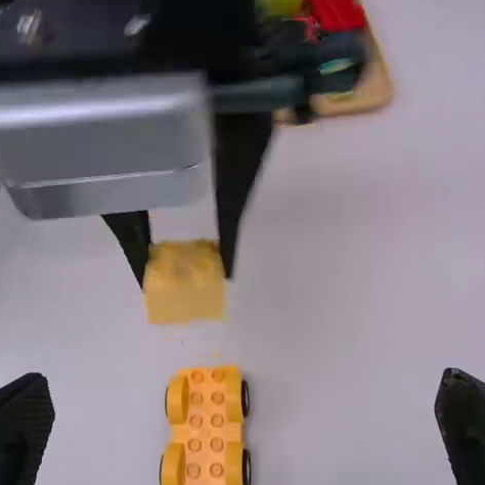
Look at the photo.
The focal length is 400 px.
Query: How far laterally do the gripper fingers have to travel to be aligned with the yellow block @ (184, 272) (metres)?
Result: Left by 0.024 m.
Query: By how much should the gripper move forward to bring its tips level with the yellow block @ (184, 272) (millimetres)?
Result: 77 mm.
